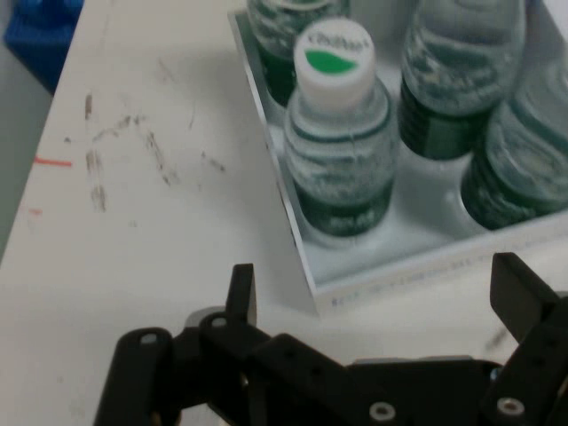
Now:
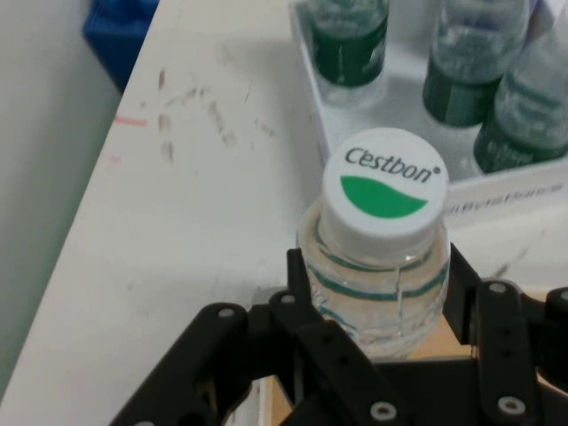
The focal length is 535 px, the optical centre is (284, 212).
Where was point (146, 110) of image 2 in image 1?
[72, 147]
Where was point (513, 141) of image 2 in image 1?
[509, 192]
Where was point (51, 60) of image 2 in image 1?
out of view
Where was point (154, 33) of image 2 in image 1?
[78, 48]
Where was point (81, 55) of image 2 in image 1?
[6, 70]
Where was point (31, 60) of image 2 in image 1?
out of view
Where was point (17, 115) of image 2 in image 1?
out of view
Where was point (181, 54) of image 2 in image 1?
[110, 74]
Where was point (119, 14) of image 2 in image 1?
[44, 21]
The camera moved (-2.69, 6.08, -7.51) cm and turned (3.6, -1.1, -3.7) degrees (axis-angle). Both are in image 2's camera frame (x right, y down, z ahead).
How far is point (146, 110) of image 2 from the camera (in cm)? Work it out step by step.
Match in image 1: (72, 147)
Lens distortion: small
Without the rotation = (72, 147) rotated by (-3.6, 1.1, 3.7) degrees = (89, 168)
Disparity in y = 168 − 110 = 58 px
Pixels from centre = 168 − 212 = -44 px
Depth = (focal length × move down − pixels from centre × move ahead) / disparity = (535 × 6.08 − (-44) × (-7.51)) / 58 = (3252.8 − 330.44) / 58 = 2922.36 / 58 = 50.4 cm
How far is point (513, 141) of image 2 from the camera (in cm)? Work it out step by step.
Match in image 1: (509, 192)
Lens distortion: small
Without the rotation = (509, 192) rotated by (-3.6, 1.1, 3.7) degrees = (521, 241)
Disparity in y = 241 − 141 = 100 px
Pixels from centre = 241 − 212 = 29 px
Depth = (focal length × move down − pixels from centre × move ahead) / disparity = (535 × 6.08 − 29 × (-7.51)) / 100 = (3252.8 − (-217.79)) / 100 = 3470.59 / 100 = 34.7 cm
